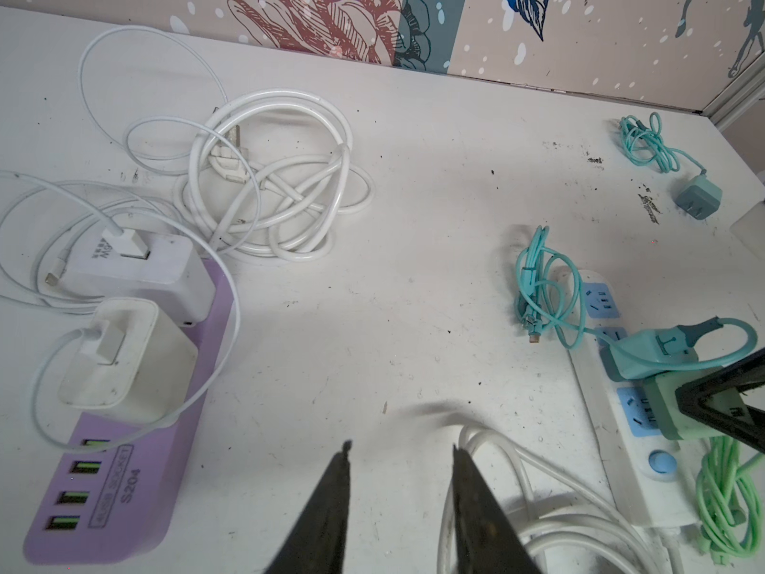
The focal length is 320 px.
1. Does nudging the purple USB socket bar on its right side, as the camera sees it, move it farther or closer, relative to the green plug?
farther
2. Suppose someone insists the purple USB socket bar is not closer to the camera than the strip. Are they right or wrong?
wrong
3. In photo terms, if a rope tied to the strip is pulled leftwards, does the strip move away from the centre or toward the centre?
toward the centre
4. Suppose a depth sensor's output is colored so far things are bright and near things are dark. Which of the strip or the purple USB socket bar shows up brighter?
the strip
5. If you scanned the image starting at its left edge, which would you reach last, the green plug or the purple USB socket bar?
the green plug
6. Which way should the camera pan to bring the strip to the middle of the frame: right or left?
right
